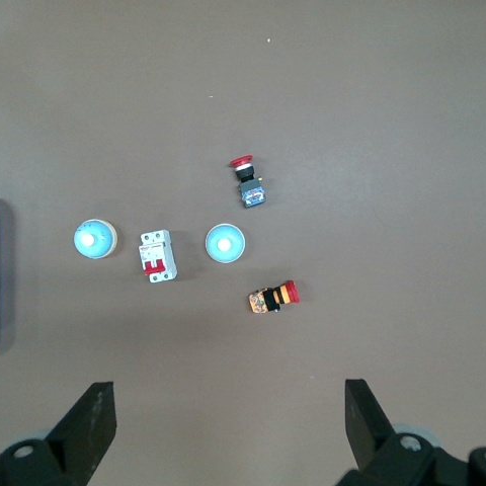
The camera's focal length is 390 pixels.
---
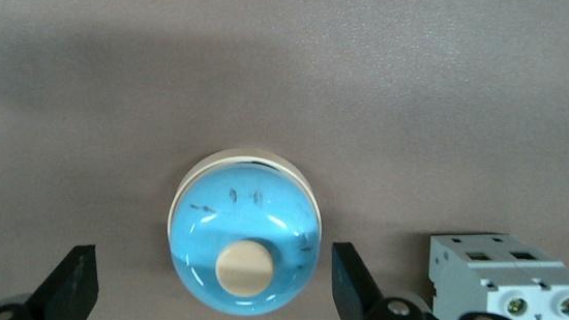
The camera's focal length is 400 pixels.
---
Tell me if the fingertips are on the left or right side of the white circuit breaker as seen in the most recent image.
left

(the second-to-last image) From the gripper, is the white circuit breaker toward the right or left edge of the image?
left

